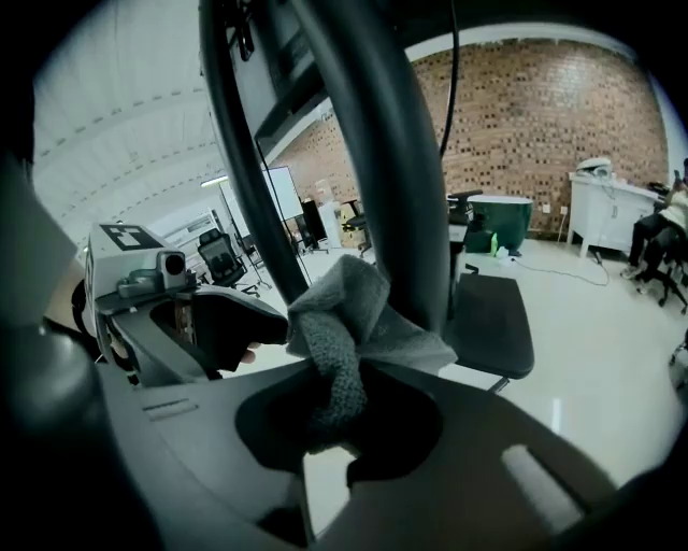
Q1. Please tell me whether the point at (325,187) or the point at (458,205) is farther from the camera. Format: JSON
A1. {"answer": "point at (325,187)"}

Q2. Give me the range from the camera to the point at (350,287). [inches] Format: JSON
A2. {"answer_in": 4.0}

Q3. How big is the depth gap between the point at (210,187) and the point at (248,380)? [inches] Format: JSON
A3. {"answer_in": 134.4}

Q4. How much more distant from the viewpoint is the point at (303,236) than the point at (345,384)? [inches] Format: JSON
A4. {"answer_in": 135.2}

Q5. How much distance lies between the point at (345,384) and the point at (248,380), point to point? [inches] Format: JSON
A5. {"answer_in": 1.9}

